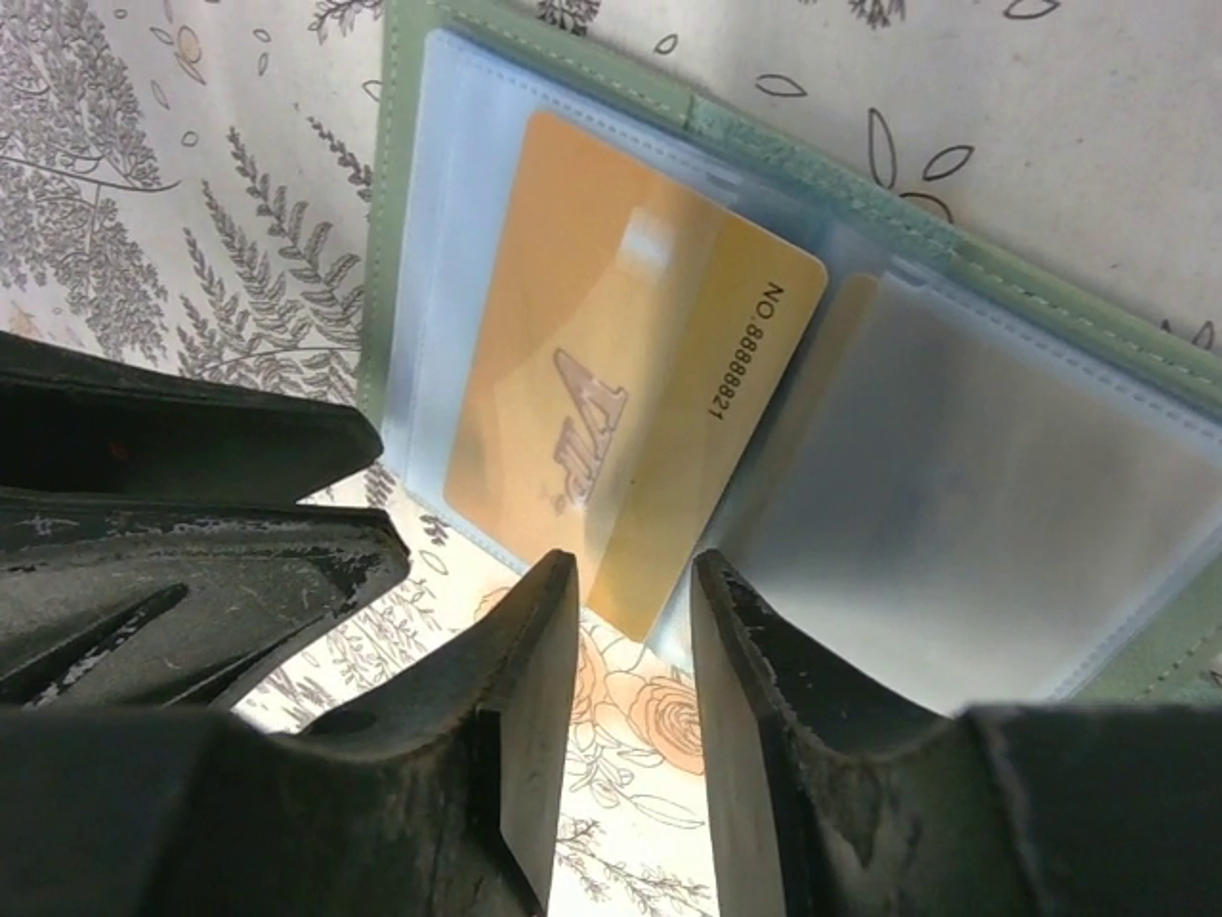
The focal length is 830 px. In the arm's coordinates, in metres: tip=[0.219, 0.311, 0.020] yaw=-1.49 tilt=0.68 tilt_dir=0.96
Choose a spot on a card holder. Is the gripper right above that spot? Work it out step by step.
Card holder: at (1003, 591)
Going straight down, the gripper lands at: (647, 557)
Gap right in the picture ~ 0.059 m
Gap up in the picture ~ 0.010 m, ignoring height (the point only appears below the landing spot because of the viewpoint)
Picture right, in the arm's axes = (cos(yaw), sin(yaw)) = (cos(-1.49), sin(-1.49)) = (0.081, -0.997)
Picture up, in the arm's axes = (-sin(yaw), cos(yaw)) = (0.997, 0.081)
Move = gap right * picture right + gap up * picture up = 0.059 * (0.081, -0.997) + 0.010 * (0.997, 0.081) = (0.015, -0.058) m
Goal = tip + move = (0.219, 0.311) + (0.015, -0.058) = (0.234, 0.253) m
Distance to move = sqrt(0.015**2 + (-0.058)**2) = 0.060 m
Lined up (within 0.02 m)? 0.060 >= 0.02, so no
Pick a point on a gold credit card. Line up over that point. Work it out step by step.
Gold credit card: at (650, 306)
Going straight down, the gripper lands at: (647, 557)
Gap right in the picture ~ 0.001 m
Gap up in the picture ~ 0.047 m
Picture right, in the arm's axes = (cos(yaw), sin(yaw)) = (cos(-1.49), sin(-1.49)) = (0.081, -0.997)
Picture up, in the arm's axes = (-sin(yaw), cos(yaw)) = (0.997, 0.081)
Move = gap right * picture right + gap up * picture up = 0.001 * (0.081, -0.997) + 0.047 * (0.997, 0.081) = (0.047, 0.003) m
Goal = tip + move = (0.219, 0.311) + (0.047, 0.003) = (0.266, 0.314) m
Distance to move = sqrt(0.047**2 + 0.003**2) = 0.047 m
Lined up before moving (within 0.02 m)? 0.047 >= 0.02, so no
